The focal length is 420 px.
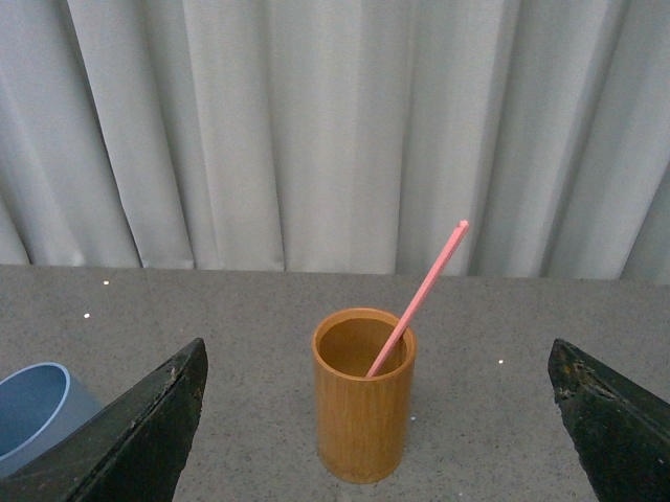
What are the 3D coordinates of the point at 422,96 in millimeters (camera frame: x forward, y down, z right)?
(536, -206, 112)

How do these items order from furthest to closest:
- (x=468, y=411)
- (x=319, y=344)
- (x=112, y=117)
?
(x=112, y=117)
(x=468, y=411)
(x=319, y=344)

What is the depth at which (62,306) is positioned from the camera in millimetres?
566

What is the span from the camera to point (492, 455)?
1.240 ft

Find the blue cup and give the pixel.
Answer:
(31, 409)

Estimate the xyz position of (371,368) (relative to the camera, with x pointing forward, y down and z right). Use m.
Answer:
(0.356, 0.096, 0.030)

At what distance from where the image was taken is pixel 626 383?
8.1 centimetres

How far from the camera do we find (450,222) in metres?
0.603

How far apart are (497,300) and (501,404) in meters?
0.186

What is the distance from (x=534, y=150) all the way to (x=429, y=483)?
446 mm

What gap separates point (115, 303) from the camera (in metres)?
0.571

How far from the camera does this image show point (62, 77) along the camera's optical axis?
50.1cm

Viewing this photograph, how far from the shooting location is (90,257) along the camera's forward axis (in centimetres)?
64.7

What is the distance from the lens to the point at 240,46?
47.4 centimetres

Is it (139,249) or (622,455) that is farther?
(139,249)

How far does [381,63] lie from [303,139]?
13.9 cm

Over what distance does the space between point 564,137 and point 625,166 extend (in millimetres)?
108

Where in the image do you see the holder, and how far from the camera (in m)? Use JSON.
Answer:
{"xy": [363, 402], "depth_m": 0.300}

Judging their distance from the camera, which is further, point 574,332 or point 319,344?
point 574,332
